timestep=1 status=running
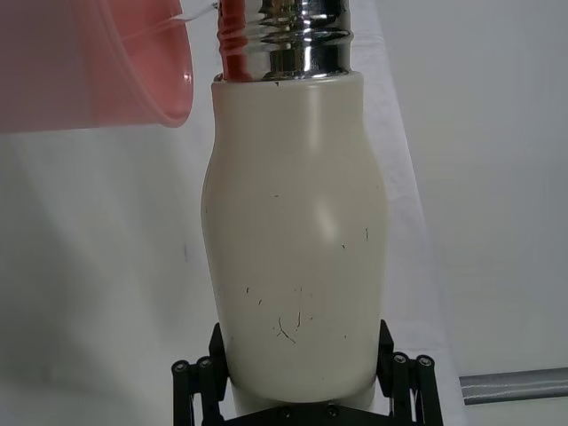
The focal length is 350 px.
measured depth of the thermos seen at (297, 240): 4 inches
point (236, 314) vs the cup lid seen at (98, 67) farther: Point (236, 314)
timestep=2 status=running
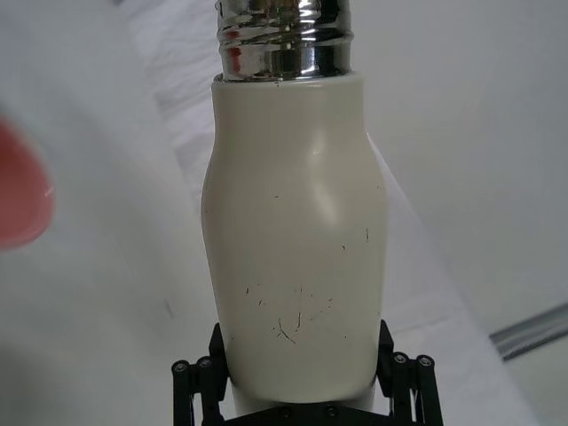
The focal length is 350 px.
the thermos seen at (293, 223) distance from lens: 4 inches
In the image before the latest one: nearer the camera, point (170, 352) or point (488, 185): Point (170, 352)
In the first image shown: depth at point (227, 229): 4 inches
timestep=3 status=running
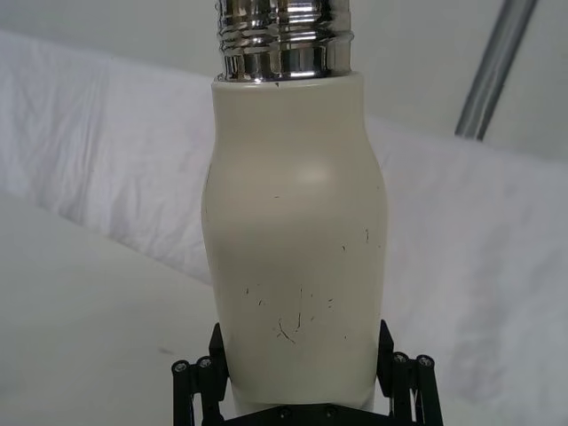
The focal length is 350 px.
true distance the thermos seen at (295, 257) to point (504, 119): 25 inches
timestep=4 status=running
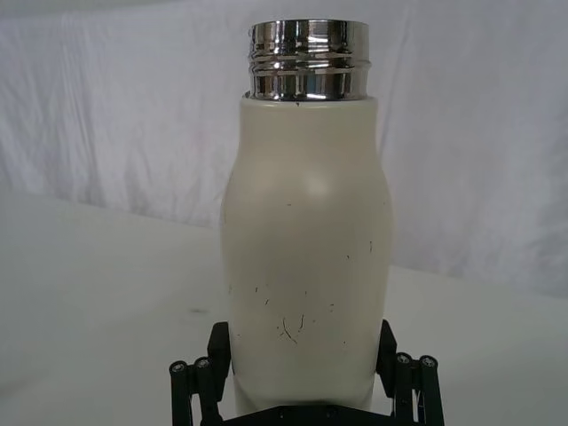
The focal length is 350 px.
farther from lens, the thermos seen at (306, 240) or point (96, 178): Point (96, 178)
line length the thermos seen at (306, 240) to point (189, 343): 9 inches
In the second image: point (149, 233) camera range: 15 inches
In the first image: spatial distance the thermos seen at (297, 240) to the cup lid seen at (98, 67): 3 inches
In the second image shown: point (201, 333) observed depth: 15 inches
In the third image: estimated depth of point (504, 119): 24 inches
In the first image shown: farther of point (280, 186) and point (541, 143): Point (541, 143)
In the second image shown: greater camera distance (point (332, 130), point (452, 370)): Point (452, 370)
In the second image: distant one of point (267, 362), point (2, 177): Point (2, 177)
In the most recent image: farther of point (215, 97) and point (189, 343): Point (215, 97)
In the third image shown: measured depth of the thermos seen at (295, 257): 4 inches
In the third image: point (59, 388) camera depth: 12 inches
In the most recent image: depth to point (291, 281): 4 inches
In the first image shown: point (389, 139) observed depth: 23 inches
